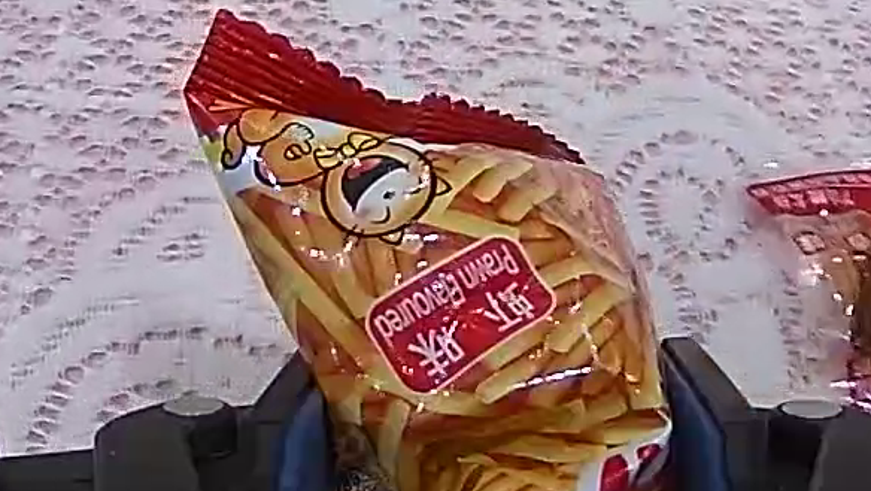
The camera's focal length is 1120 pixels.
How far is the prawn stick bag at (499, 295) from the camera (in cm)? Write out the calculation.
Actual size ~ 4.1 cm
Opposite edges: (311, 369), (628, 245)
Size in pixels = sqrt((628 - 311)**2 + (369 - 245)**2) = 340 px
Depth = focal length * actual size / size in pixels = 1120 * 4.1 / 340 = 13.5 cm
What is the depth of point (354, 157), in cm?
12.9
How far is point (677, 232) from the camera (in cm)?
24.2
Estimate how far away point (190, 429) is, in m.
0.101
